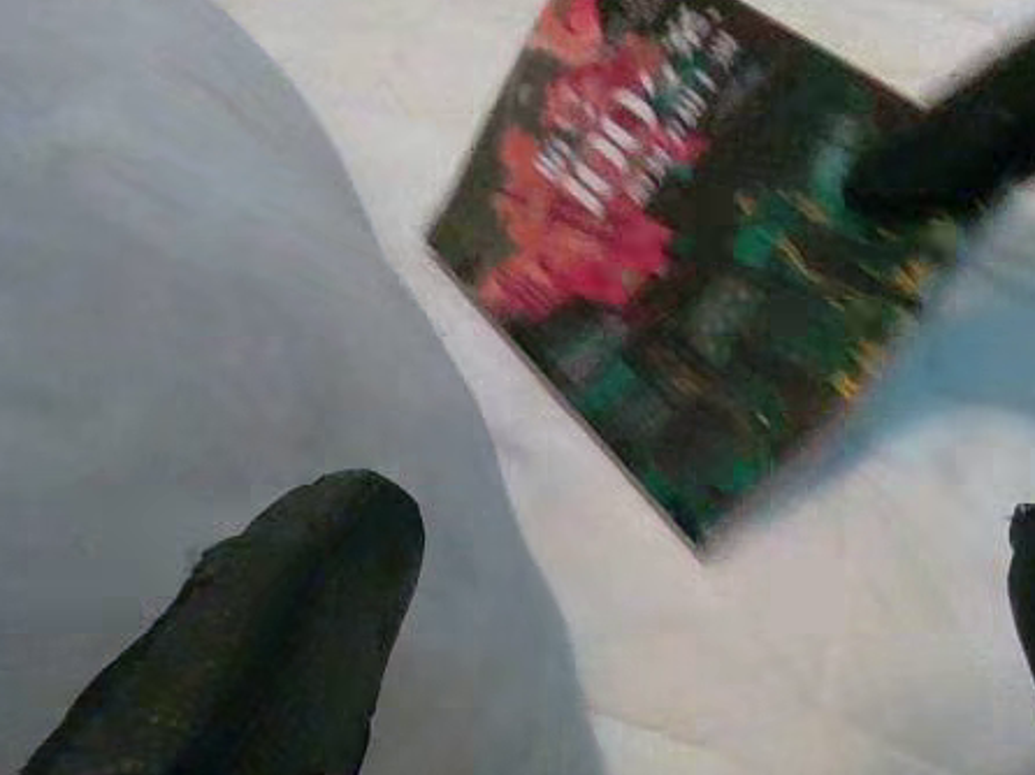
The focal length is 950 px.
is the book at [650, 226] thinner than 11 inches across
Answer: yes
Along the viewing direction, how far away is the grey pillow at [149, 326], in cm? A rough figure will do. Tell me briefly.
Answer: The grey pillow at [149, 326] sits 20 centimetres from the camera.
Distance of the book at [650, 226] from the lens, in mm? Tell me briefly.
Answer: The camera is separated from the book at [650, 226] by 328 millimetres.
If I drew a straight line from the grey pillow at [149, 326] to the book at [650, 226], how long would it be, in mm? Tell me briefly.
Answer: The grey pillow at [149, 326] and the book at [650, 226] sit about 175 millimetres from each other.
